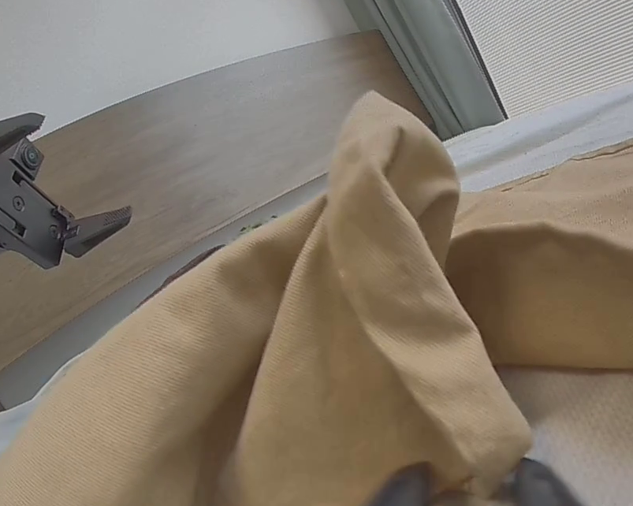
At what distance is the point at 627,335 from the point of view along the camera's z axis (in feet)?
0.253

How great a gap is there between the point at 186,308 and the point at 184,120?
1052 millimetres

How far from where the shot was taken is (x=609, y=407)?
77 millimetres

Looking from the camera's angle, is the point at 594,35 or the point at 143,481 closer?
the point at 143,481

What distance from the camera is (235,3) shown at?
1.180 meters

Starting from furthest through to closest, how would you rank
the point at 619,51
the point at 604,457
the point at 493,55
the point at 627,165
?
the point at 493,55 → the point at 619,51 → the point at 627,165 → the point at 604,457

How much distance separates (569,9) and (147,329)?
121.6 cm

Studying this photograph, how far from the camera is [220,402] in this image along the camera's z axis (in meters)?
0.107

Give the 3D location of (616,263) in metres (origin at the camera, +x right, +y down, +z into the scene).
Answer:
(0.065, 0.002, 0.074)

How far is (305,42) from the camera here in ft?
4.129

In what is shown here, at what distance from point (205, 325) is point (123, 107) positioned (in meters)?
1.076

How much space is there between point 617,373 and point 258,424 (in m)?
0.093

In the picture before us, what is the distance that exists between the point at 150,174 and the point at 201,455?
99.2cm

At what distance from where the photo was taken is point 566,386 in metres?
0.093

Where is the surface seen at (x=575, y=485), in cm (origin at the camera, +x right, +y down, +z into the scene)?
(5.0, 5.0, 6.6)

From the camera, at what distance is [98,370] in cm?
10.2

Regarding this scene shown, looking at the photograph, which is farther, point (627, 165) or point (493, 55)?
point (493, 55)

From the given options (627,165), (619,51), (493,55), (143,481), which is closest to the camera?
(143,481)

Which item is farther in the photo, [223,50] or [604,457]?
[223,50]

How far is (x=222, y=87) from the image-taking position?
1.104m

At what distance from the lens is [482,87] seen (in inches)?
44.93

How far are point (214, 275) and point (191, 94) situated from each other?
42.98 inches

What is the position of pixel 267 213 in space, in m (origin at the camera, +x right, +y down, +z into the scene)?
(-0.128, -0.099, 1.093)
